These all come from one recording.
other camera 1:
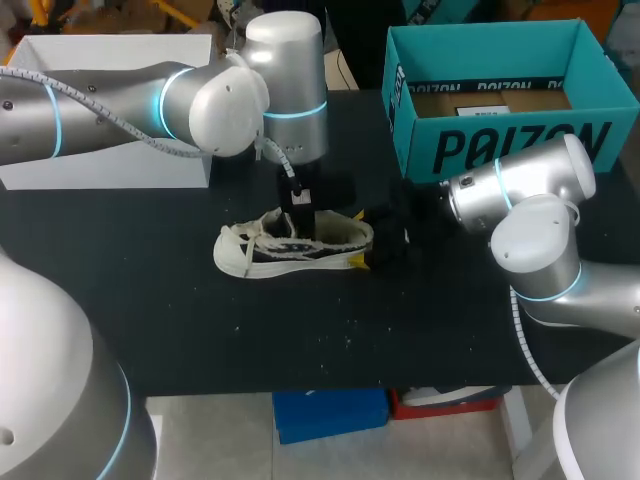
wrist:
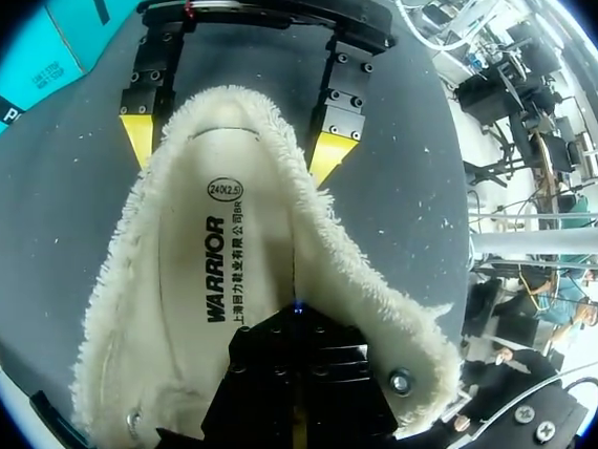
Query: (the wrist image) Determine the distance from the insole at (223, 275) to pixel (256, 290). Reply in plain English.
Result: The straight-line distance between the insole at (223, 275) and pixel (256, 290) is 1.9 cm.
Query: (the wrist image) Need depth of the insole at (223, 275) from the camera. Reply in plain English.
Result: The insole at (223, 275) is at a depth of 10.8 cm.
